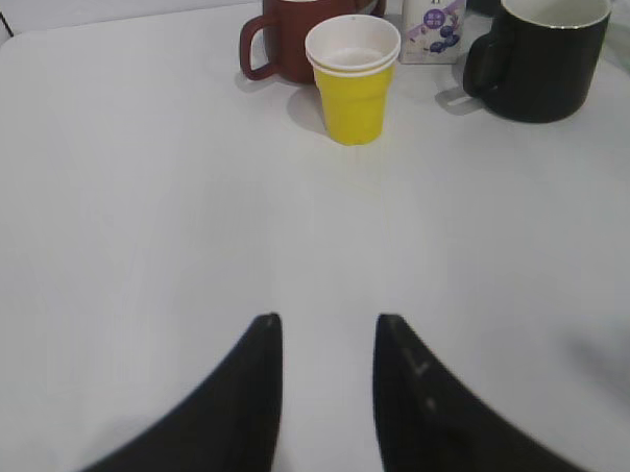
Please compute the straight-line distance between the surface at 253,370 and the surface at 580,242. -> The surface at 580,242 lies at a distance from the surface at 253,370 of about 31.3 centimetres.
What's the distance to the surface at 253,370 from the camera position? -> The distance between the lens and the surface at 253,370 is 9.2 centimetres.
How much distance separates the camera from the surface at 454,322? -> The distance between the lens and the surface at 454,322 is 31.2 centimetres.
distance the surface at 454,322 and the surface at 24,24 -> Measured point to point, the surface at 454,322 and the surface at 24,24 are 59.3 centimetres apart.
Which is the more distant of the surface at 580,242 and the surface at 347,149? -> Checking the surface at 580,242 against the surface at 347,149, the farther from the camera turns out to be the surface at 347,149.
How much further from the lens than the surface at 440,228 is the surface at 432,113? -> The difference in camera distance, the surface at 432,113 minus the surface at 440,228, is 8.3 centimetres.
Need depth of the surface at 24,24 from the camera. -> The surface at 24,24 has a depth from the camera of 59.6 centimetres.
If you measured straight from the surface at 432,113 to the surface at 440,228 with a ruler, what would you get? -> The surface at 432,113 and the surface at 440,228 sit about 13.2 centimetres from each other.
